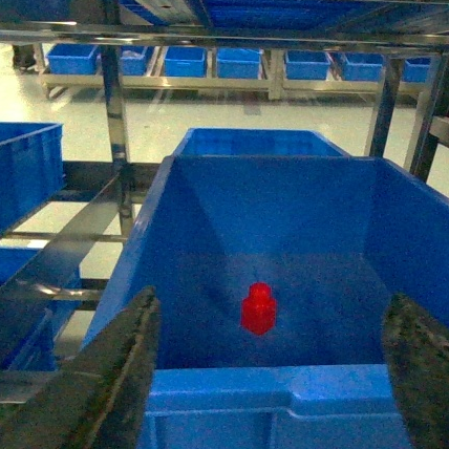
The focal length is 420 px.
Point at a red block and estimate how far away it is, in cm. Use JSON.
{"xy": [258, 308], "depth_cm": 49.8}
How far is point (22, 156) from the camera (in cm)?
84.1
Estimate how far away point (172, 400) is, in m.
0.21
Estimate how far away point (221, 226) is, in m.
0.69
